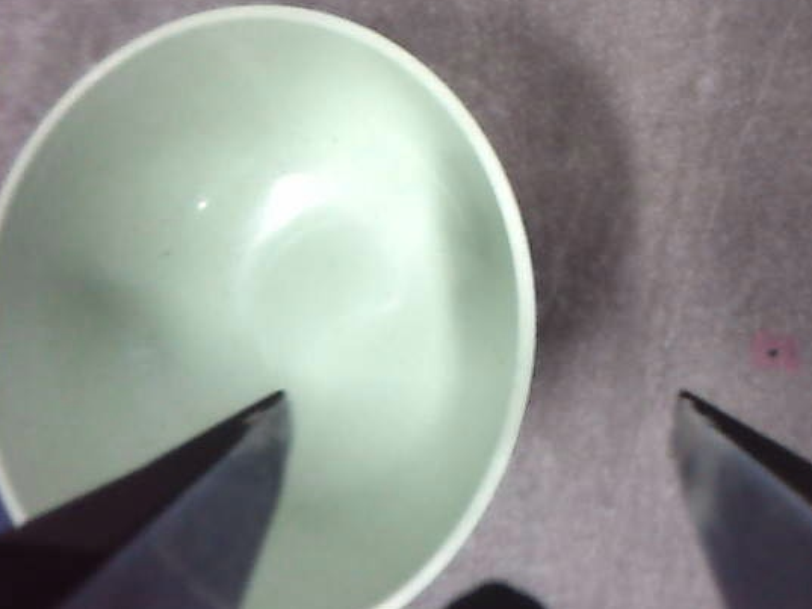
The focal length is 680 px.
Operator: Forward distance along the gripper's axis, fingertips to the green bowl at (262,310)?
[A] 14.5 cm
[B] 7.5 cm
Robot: [B] 7.5 cm
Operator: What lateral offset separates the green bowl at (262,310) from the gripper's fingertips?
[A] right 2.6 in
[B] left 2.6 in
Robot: [B] left 2.6 in
